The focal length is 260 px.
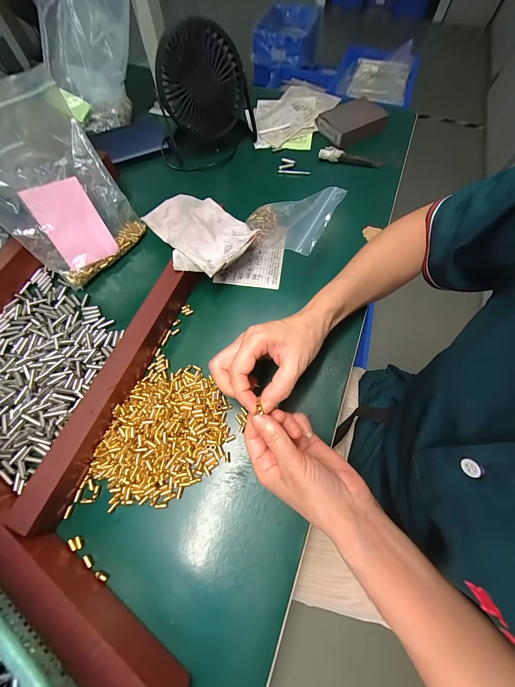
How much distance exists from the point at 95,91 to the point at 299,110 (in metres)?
0.354

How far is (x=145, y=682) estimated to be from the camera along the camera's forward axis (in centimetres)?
17.4

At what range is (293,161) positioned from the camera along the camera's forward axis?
41.4 cm

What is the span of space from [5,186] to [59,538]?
13.92 inches

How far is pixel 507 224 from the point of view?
20.8cm

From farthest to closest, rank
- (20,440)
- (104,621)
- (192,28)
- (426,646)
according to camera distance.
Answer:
(192,28), (20,440), (104,621), (426,646)

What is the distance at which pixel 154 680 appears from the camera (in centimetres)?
17.9

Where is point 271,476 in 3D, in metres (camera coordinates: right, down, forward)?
(0.012, 0.113, 0.218)

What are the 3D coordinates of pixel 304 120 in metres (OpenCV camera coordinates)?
(0.081, -0.386, 0.442)

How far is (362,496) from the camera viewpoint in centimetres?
19.9

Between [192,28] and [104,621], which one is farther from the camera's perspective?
[192,28]

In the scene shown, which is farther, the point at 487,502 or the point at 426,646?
the point at 426,646

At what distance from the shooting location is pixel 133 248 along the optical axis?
368mm

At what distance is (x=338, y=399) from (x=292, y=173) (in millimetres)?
364

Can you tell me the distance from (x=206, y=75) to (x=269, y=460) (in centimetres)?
55.2

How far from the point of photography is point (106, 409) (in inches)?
10.51

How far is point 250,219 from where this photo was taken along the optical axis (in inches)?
13.96

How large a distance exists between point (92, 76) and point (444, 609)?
79.4 cm

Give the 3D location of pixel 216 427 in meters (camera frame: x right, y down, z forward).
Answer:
(-0.042, 0.086, 0.264)

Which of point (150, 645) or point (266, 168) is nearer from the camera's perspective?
point (150, 645)

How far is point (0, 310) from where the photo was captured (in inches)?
12.85

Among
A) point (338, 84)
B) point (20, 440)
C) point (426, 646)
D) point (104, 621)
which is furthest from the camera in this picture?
point (338, 84)

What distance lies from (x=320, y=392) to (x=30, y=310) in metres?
0.377
